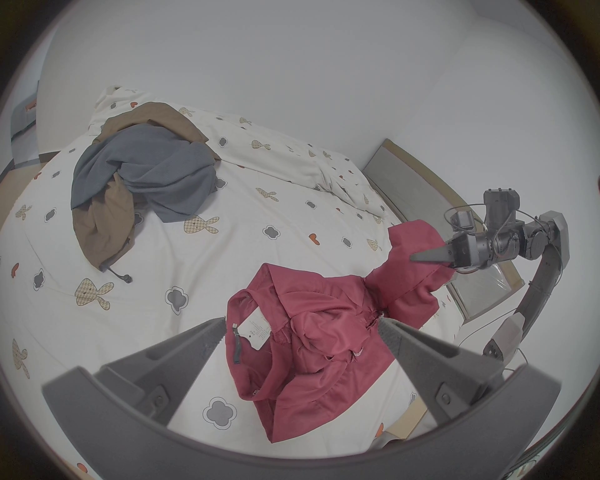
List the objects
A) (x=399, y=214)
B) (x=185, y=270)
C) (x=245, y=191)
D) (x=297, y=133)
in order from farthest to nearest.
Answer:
1. (x=399, y=214)
2. (x=297, y=133)
3. (x=245, y=191)
4. (x=185, y=270)

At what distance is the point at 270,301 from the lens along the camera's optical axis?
0.826 ft

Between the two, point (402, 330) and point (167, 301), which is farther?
point (167, 301)

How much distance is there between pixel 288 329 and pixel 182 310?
0.570ft

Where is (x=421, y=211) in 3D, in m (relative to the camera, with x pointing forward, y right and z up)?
(0.966, 0.854, 0.206)

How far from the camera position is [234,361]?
183 millimetres

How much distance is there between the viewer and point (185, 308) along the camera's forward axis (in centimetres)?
21.1

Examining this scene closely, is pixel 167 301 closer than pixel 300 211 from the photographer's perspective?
Yes

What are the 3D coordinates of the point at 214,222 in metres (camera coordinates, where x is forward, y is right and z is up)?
(0.352, -0.201, 0.044)

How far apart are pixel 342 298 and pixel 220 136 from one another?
74.6 cm

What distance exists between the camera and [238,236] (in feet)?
1.178

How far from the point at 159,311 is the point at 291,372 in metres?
0.225

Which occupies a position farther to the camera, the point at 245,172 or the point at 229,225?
the point at 245,172

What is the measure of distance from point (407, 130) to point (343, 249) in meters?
1.470

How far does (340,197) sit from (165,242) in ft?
2.324

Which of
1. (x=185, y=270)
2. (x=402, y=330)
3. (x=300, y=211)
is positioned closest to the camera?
(x=402, y=330)

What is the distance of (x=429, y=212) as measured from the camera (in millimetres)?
914

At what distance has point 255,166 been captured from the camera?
60.1 centimetres

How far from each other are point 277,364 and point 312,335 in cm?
6.6

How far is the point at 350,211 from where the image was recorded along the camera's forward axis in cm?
72.6

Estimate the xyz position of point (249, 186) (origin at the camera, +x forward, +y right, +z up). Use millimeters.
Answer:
(501, -165, 176)

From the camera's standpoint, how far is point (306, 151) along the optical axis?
86.3cm

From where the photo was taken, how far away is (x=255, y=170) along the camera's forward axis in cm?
60.0
